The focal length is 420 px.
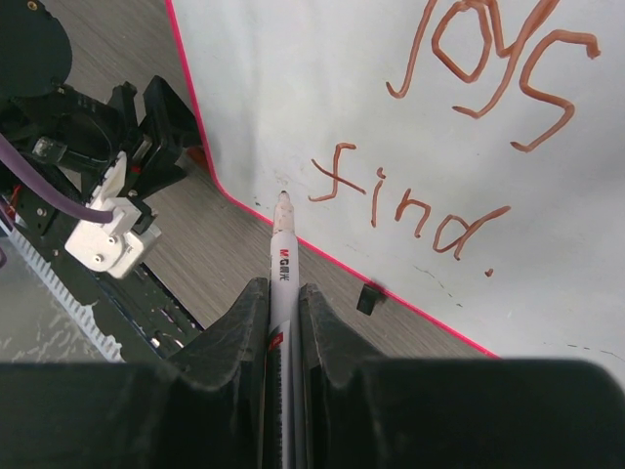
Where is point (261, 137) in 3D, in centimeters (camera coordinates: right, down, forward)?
(-3.6, -6.8, 29.6)

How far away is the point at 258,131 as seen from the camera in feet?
0.962

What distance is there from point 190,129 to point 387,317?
236mm

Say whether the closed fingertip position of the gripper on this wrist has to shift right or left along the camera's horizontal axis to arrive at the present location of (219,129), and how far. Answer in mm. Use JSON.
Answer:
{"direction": "left", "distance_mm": 62}

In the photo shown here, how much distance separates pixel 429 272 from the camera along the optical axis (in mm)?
285

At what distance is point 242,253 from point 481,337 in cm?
22.7

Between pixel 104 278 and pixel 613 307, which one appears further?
pixel 104 278

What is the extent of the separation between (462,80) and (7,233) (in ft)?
1.976

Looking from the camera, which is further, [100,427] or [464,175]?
[464,175]

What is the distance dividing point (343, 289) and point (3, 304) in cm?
48.8

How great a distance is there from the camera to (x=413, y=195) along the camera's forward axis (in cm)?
24.4

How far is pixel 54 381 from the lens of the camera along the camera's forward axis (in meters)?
0.032

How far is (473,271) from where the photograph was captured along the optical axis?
0.846 ft

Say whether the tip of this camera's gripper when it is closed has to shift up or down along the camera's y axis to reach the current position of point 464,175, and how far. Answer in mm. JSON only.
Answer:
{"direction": "up", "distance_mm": 49}

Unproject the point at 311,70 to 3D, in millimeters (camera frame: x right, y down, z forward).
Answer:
(-1, -87, 226)

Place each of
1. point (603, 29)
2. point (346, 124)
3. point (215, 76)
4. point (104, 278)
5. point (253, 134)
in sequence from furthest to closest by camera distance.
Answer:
point (104, 278) → point (253, 134) → point (215, 76) → point (346, 124) → point (603, 29)

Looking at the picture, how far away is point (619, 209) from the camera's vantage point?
0.585 feet

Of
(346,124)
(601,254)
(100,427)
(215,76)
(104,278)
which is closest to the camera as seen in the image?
(100,427)

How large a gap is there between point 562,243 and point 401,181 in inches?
3.35

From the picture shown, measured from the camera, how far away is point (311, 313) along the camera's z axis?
4.28 inches

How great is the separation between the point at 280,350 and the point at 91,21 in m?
0.508

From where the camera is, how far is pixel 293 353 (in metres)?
0.114

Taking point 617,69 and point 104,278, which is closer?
point 617,69

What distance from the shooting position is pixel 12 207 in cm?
53.2

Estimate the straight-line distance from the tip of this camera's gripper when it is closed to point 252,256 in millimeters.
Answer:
268

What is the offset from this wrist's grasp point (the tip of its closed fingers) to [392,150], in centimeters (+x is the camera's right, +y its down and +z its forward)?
(5.3, -6.5, 8.2)

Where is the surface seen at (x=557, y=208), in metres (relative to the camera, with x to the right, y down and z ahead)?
(0.111, -0.012, 0.196)
